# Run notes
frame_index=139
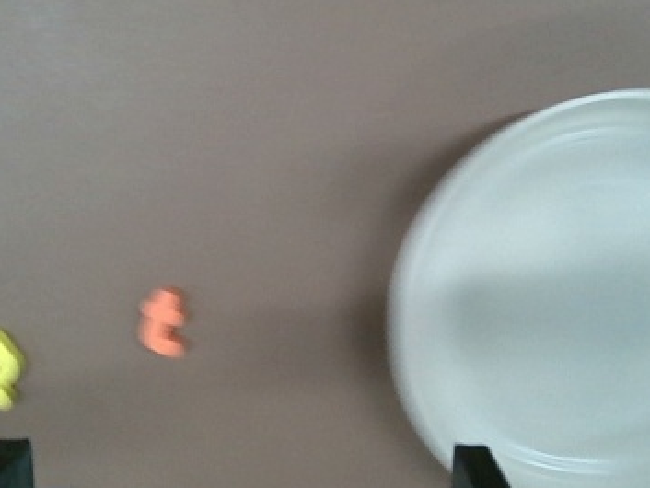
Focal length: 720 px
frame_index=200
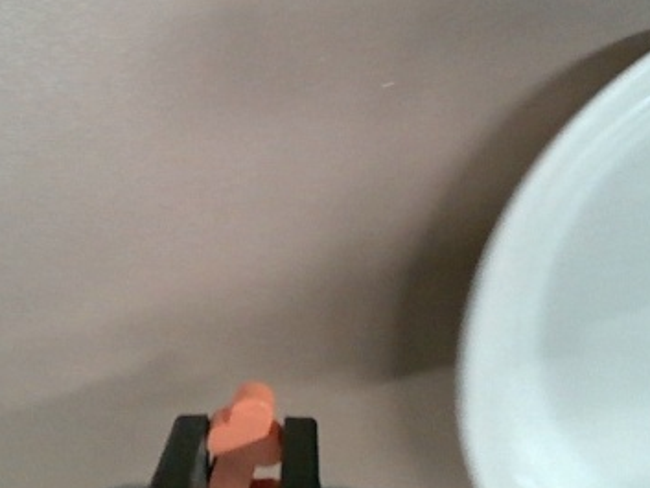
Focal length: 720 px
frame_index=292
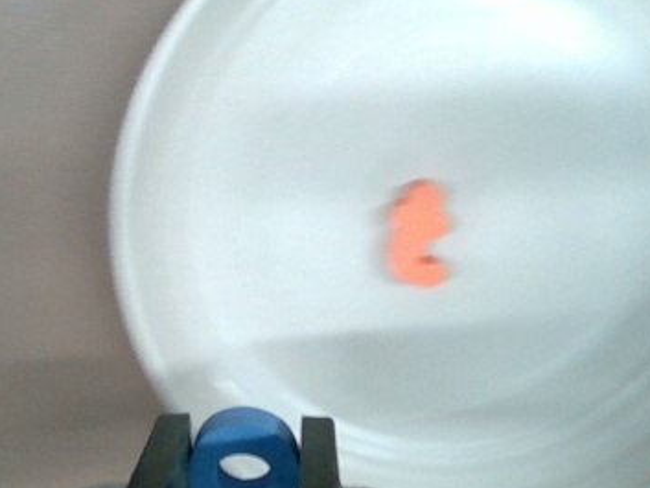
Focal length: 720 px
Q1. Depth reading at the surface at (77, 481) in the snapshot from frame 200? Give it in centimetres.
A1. 22.3

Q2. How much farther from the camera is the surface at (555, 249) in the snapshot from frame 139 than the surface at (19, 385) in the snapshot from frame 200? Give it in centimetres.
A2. 11.5

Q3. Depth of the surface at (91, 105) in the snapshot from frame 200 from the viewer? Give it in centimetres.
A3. 18.7

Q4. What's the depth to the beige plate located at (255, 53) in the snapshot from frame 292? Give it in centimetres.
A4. 19.2

